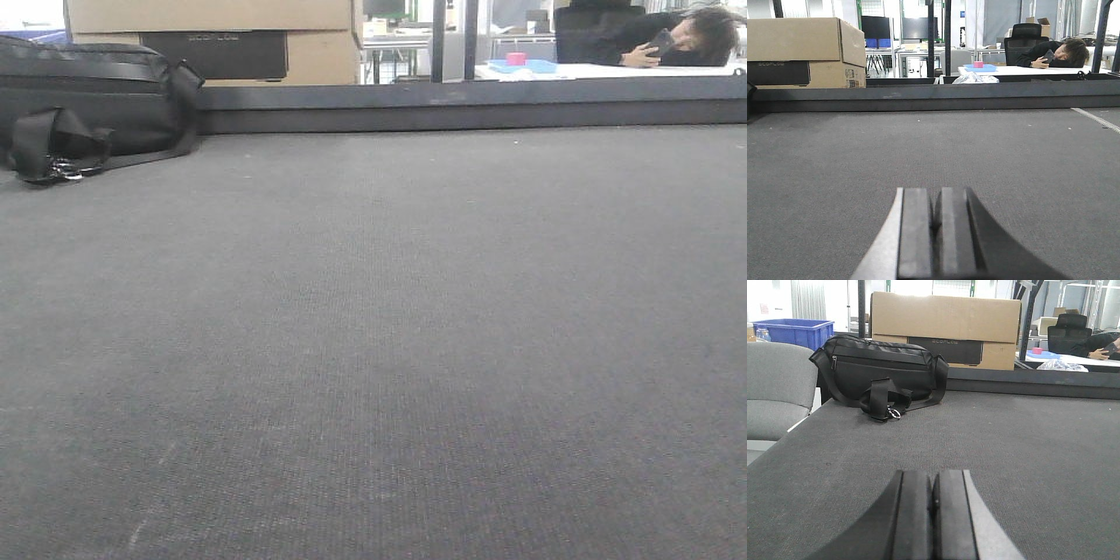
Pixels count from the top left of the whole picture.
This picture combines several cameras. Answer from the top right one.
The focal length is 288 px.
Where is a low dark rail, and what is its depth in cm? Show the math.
Location: (933, 96)
Edges: (936, 85), (936, 110)
Apparent span = 110 - 85 = 25 px
Actual span ≈ 7.8 cm
Distance from the camera = focal length × actual span / apparent span = 288 × 7.8 / 25 = 89.9 cm
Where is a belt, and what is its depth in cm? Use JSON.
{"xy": [922, 145], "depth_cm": 62.3}
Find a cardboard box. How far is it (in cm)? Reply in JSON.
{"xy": [803, 52], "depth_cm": 88.8}
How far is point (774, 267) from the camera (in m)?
0.300
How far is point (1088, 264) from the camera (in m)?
0.300
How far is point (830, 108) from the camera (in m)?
0.917
